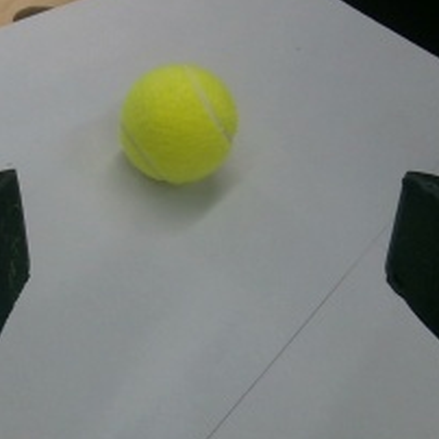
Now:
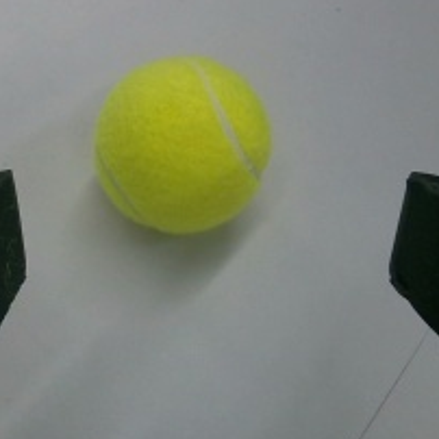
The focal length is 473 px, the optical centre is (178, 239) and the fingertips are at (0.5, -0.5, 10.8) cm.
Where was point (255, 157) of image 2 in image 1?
[225, 123]
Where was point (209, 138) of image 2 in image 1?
[194, 107]
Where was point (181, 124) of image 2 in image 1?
[176, 100]
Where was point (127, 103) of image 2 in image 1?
[140, 89]
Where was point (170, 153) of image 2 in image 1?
[169, 117]
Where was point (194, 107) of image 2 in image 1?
[184, 89]
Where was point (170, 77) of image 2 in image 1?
[169, 72]
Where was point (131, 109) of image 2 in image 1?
[143, 92]
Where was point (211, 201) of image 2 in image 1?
[199, 156]
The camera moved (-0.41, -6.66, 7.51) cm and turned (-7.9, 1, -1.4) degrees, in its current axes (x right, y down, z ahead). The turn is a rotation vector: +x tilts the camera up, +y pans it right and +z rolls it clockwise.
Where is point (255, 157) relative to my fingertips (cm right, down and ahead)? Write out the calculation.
Match in image 1: (225, 123)
Lens distortion: small
With the camera's turn undone = (225, 123) rotated by (7.9, -1, 1.4) degrees = (222, 52)
Shift in y = 52 - 157 = -105 px
Pixels from centre = 52 - 239 = -187 px
Depth = (focal length * move down - pixels from centre * move ahead) / shift = (473 * (-6.66) - (-187) * 7.51) / (-105) = (-3150.18 - (-1404.37)) / (-105) = -1745.81 / (-105) = 16.6 cm
Right of the camera = (x - centre x) * depth / focal length = (255 - 178) * 16.6 / 473 = 2.7 cm
Down from the camera = (y - centre y) * depth / focal length = (157 - 239) * 16.6 / 473 = -2.9 cm
Offset = (right, down, depth) - fingertips = (2.7, -2.9, 16.6) - (0.5, -0.5, 10.8) = (2.2, -2.4, 5.8) cm
Between the fingers? no
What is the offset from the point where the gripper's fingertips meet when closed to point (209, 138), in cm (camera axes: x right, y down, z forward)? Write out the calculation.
Match in image 1: (194, 107)
Lens distortion: small
With the camera's turn undone = (194, 107) rotated by (7.9, -1, 1.4) degrees = (191, 34)
Shift in y = 34 - 138 = -104 px
Pixels from centre = 34 - 239 = -205 px
Depth = (focal length * move down - pixels from centre * move ahead) / shift = (473 * (-6.66) - (-205) * 7.51) / (-104) = (-3150.18 - (-1539.55)) / (-104) = -1610.63 / (-104) = 15.5 cm
Right of the camera = (x - centre x) * depth / focal length = (209 - 178) * 15.5 / 473 = 1.0 cm
Down from the camera = (y - centre y) * depth / focal length = (138 - 239) * 15.5 / 473 = -3.3 cm
Offset = (right, down, depth) - fingertips = (1.0, -3.3, 15.5) - (0.5, -0.5, 10.8) = (0.5, -2.8, 4.7) cm
Between the fingers? no
